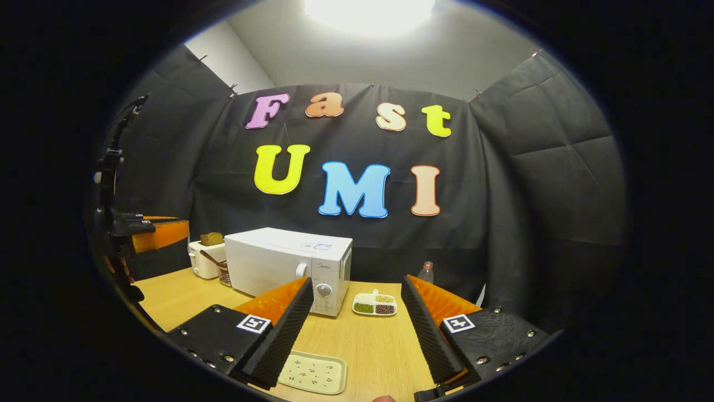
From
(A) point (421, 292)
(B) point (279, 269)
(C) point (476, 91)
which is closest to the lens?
(A) point (421, 292)

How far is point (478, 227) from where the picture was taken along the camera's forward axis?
0.814m

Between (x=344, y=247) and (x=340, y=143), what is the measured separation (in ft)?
2.111

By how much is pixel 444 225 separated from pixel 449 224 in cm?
3.0

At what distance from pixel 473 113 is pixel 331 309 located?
1392 millimetres

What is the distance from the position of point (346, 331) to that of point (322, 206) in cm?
66.9

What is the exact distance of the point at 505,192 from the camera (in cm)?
64.8

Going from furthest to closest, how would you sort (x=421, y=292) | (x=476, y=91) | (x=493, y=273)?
1. (x=476, y=91)
2. (x=493, y=273)
3. (x=421, y=292)

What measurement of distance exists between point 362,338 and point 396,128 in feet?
3.599

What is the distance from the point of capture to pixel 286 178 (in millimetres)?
902

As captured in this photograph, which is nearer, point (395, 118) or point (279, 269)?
point (279, 269)

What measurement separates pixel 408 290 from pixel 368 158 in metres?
0.867

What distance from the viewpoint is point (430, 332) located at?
0.066 m

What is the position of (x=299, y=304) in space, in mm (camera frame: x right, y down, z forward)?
(-40, 78, 102)

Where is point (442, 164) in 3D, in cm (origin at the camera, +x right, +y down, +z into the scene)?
(47.3, -25.7, 89.7)

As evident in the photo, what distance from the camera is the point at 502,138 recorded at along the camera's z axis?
2.037ft

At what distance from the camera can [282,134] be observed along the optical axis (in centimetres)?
91.9

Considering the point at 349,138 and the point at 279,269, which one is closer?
the point at 279,269

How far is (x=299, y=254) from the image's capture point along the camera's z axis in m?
0.454

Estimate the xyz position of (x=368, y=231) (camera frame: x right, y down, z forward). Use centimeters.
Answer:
(5.8, 15.5, 89.7)

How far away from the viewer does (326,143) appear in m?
0.919

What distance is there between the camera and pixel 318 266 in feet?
1.482

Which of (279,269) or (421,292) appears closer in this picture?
(421,292)
